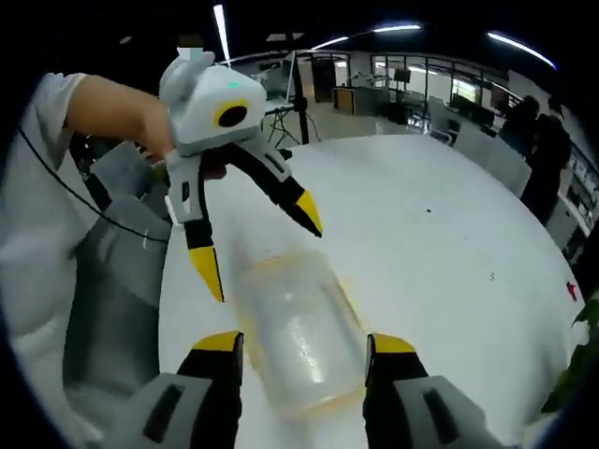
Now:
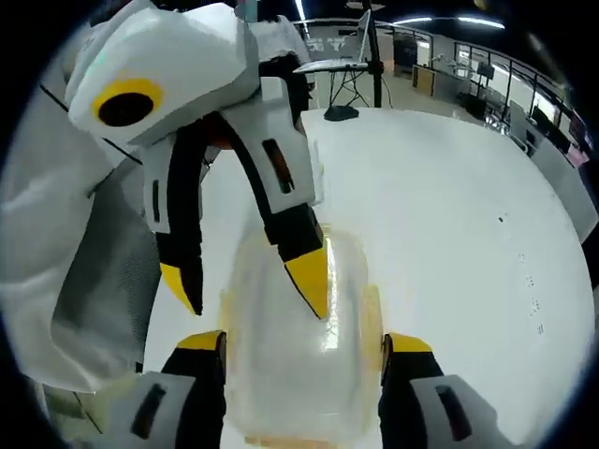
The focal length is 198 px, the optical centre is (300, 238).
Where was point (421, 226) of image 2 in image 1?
[364, 231]
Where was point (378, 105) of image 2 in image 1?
[306, 141]
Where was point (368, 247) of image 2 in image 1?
[328, 256]
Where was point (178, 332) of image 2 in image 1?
hidden
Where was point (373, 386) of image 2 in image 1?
hidden
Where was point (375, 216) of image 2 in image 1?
[327, 233]
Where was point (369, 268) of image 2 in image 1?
[334, 270]
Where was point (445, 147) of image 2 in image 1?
[371, 164]
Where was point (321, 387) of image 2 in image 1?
[332, 365]
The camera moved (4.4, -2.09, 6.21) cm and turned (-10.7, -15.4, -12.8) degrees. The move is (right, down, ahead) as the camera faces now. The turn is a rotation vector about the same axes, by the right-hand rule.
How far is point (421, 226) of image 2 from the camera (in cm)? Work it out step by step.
Match in image 1: (364, 231)
Lens distortion: too large to triangulate
Depth ≈ 24.1 cm
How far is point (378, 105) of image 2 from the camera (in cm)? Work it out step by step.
Match in image 1: (306, 141)
Lens distortion: too large to triangulate
Depth ≈ 73.7 cm
